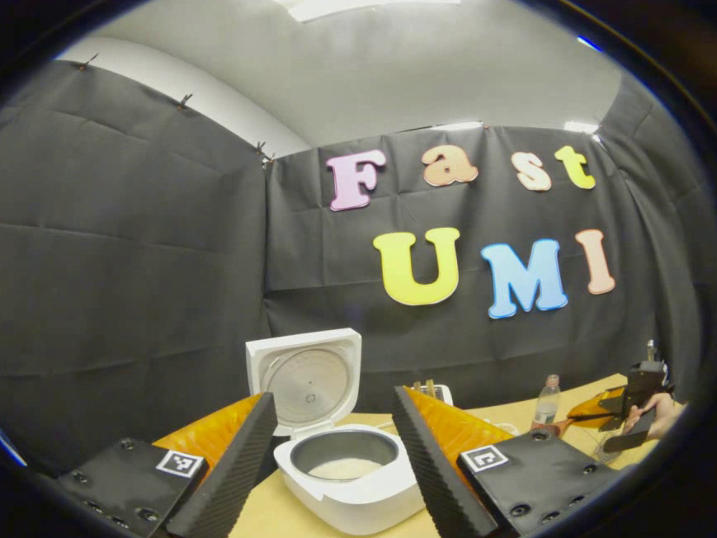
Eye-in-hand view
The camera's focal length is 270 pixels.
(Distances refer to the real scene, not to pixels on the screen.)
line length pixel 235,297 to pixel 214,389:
43.4 cm
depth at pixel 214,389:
76.7 cm
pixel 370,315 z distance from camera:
103.0 cm
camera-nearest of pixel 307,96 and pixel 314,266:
pixel 314,266
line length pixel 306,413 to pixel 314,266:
75.3 cm
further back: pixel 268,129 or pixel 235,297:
pixel 268,129
